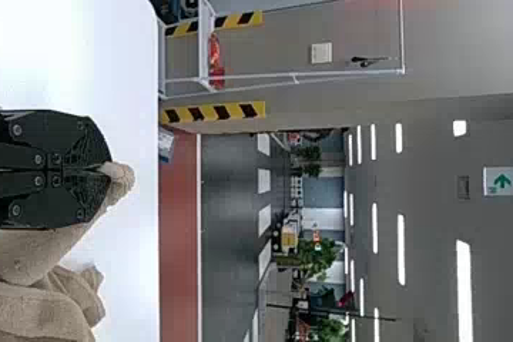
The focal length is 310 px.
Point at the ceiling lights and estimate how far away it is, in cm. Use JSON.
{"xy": [465, 284], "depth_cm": 329.0}
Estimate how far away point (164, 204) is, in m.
2.50
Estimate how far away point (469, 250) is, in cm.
322.6
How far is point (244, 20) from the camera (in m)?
2.10
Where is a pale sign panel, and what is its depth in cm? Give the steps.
Position in the image: (490, 173)
Edges: (499, 167), (499, 195)
Size in the image = 195 - 167 = 28 px
Real size: about 22.3 cm
Depth = focal length * real size / size in the image = 310 * 22.3 / 28 = 246.9 cm
